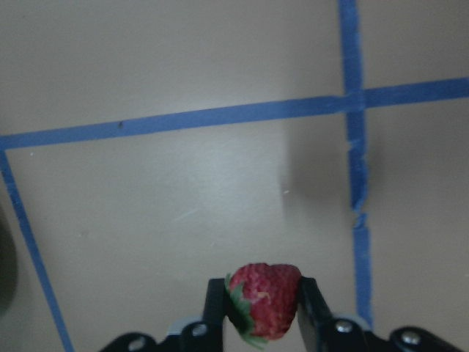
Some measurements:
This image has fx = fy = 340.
In 3D, how far are the fingertips from the strawberry seen at (262, 290)? ~0.9 inches
